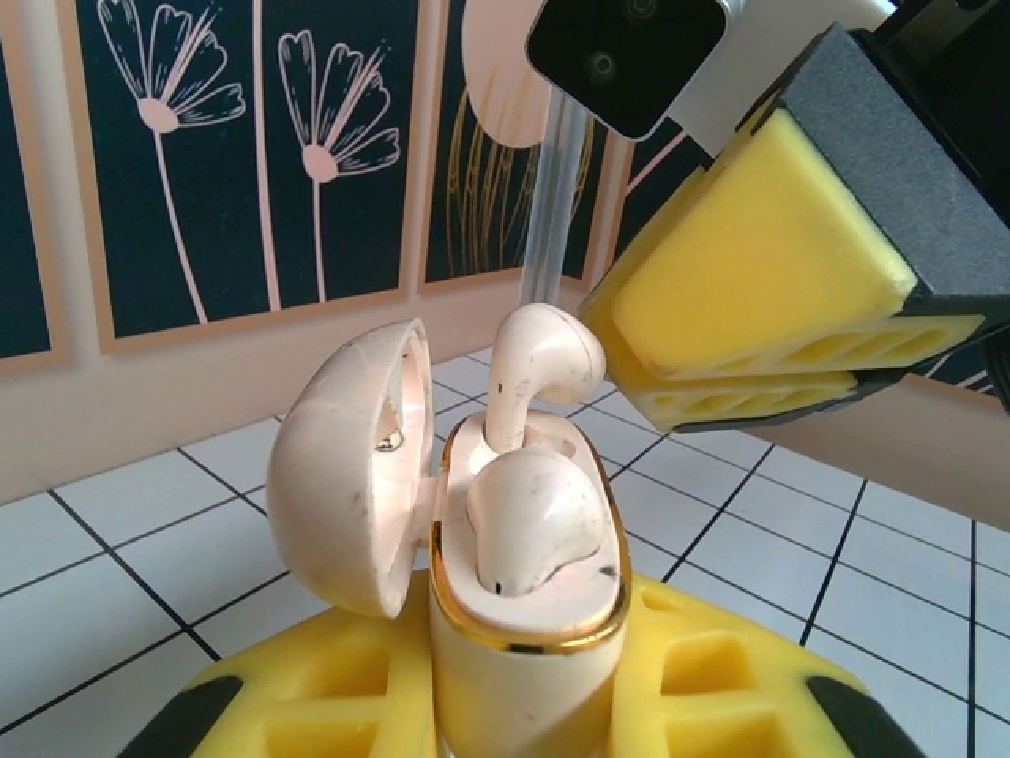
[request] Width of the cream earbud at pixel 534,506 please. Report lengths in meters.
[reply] ~0.015 meters
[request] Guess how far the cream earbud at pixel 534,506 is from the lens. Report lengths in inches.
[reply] ~2.5 inches
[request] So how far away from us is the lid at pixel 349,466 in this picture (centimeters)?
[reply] ~6.6 centimeters
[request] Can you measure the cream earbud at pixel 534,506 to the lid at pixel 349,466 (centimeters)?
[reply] ~2.0 centimeters
